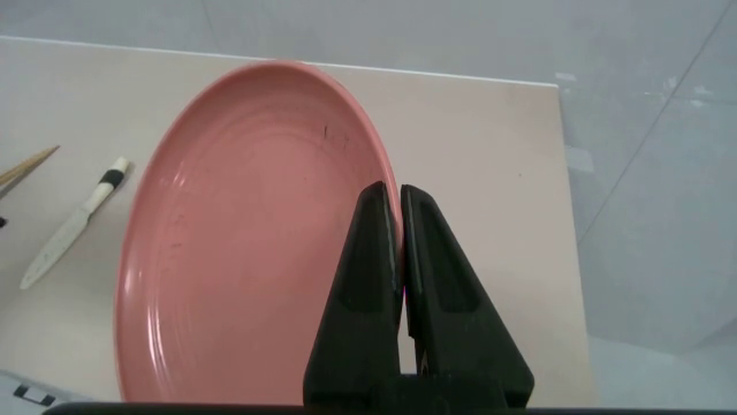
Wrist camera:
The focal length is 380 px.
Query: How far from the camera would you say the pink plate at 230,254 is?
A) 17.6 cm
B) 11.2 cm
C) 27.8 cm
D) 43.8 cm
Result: A
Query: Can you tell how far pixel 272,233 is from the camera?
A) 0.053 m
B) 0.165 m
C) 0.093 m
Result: B
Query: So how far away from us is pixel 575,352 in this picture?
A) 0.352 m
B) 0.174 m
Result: A
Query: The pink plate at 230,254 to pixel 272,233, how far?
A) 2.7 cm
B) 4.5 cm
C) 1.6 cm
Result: A
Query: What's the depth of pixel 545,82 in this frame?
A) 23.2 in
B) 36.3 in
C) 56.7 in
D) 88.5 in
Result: A
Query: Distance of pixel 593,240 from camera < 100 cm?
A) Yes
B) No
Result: A
